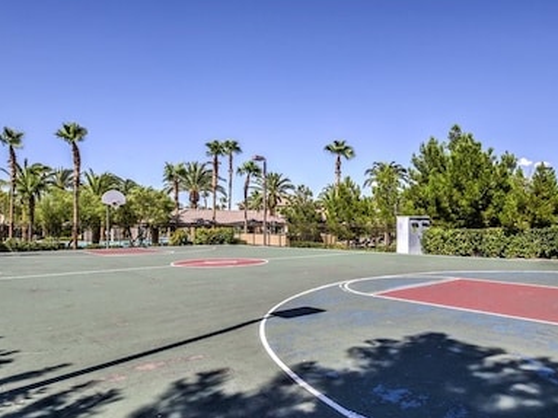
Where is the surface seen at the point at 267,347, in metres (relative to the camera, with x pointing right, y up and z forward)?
(-0.16, -2.18, 7.30)

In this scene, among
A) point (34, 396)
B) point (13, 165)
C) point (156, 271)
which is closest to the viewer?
point (34, 396)

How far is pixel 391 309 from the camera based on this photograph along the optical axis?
1009cm

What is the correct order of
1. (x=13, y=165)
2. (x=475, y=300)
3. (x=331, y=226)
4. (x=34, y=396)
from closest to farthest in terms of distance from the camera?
(x=34, y=396), (x=475, y=300), (x=331, y=226), (x=13, y=165)

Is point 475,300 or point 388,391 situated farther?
point 475,300

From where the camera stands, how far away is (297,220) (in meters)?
43.6

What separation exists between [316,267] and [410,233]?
10.3 m

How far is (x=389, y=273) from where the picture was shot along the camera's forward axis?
701 inches

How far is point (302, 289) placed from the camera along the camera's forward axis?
1385 cm

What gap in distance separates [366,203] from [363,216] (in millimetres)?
1125

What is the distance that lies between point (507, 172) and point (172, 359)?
2517cm

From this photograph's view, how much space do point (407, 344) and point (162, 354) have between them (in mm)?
3757

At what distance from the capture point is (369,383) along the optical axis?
5.46 meters

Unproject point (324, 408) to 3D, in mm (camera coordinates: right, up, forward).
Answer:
(488, -2115, 4815)

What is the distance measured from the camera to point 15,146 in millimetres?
49027

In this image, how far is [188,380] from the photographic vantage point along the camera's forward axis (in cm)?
586

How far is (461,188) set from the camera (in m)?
27.1

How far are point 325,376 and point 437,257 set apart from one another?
21.6 metres

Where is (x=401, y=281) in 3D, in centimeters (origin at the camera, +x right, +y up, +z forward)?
(407, -242, 1489)

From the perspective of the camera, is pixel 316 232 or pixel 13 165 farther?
pixel 13 165

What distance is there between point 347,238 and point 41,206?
36.6 meters

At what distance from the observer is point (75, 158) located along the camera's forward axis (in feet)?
153

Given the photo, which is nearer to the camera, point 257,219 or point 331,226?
point 331,226
